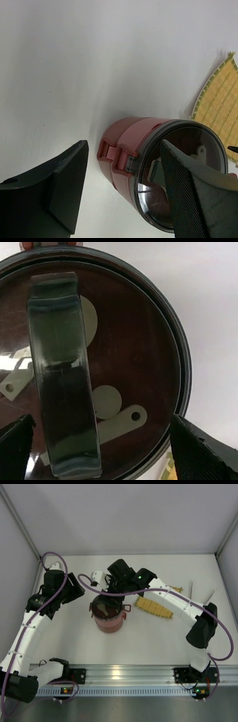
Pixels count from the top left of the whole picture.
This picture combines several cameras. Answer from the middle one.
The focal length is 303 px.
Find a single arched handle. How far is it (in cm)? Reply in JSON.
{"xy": [62, 375], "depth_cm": 13.3}
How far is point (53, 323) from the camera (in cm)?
13.1
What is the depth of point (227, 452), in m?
0.097
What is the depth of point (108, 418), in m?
0.187
